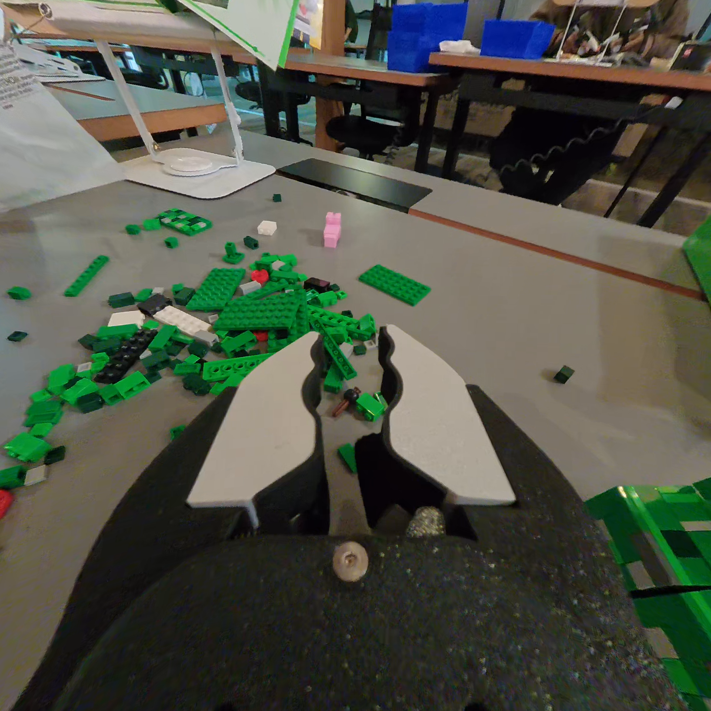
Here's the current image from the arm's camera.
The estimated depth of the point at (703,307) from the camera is 295mm.
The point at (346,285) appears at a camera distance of 293mm.
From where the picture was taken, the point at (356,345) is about 231mm away.
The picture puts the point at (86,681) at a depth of 38mm.
